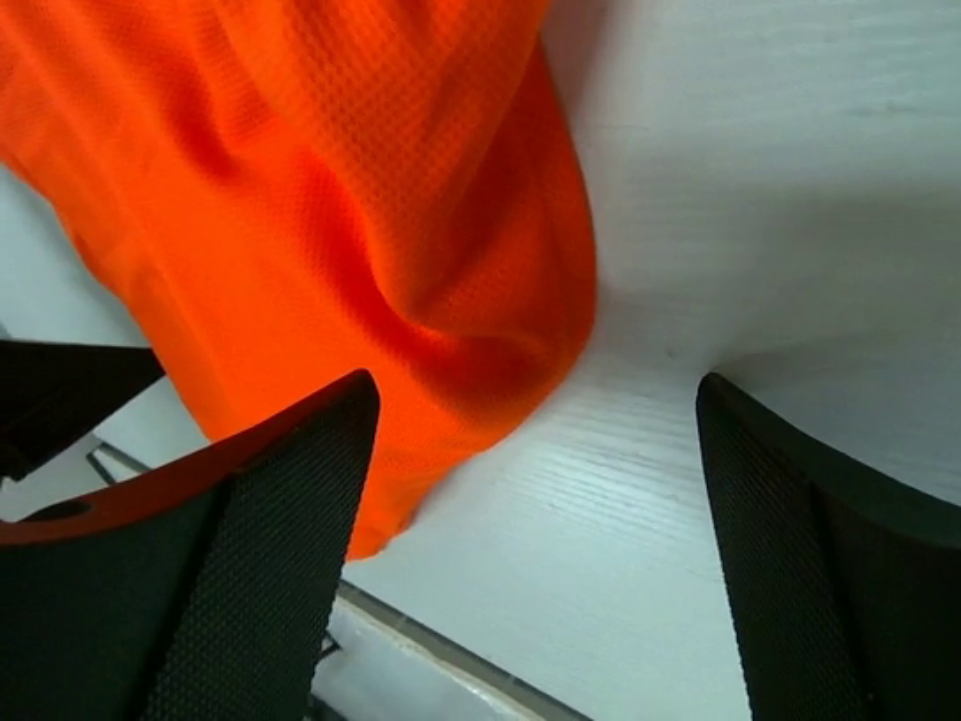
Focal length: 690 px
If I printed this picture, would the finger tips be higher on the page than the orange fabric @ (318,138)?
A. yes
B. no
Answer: B. no
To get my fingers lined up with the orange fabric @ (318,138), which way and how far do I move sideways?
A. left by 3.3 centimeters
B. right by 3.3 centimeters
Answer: A. left by 3.3 centimeters
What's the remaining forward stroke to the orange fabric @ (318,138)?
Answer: 0.8 centimeters
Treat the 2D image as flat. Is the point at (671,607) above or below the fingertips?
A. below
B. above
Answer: A. below
